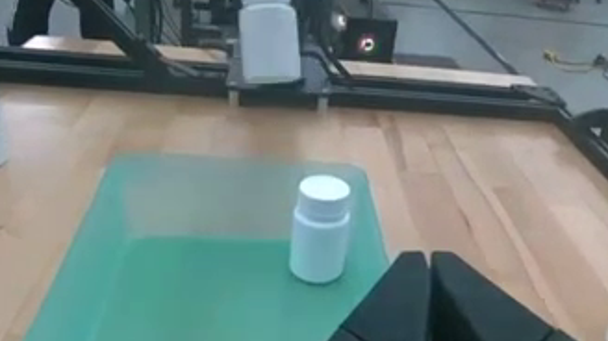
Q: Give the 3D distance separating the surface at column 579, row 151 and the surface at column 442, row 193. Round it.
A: ~9 in
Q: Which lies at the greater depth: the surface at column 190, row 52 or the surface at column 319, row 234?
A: the surface at column 190, row 52
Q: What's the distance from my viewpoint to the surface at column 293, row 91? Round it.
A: ~28 in
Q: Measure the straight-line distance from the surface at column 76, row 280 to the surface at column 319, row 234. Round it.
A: ~6 in
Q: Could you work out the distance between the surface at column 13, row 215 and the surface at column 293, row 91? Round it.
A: ~14 in
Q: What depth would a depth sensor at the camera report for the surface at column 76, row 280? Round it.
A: ~14 in
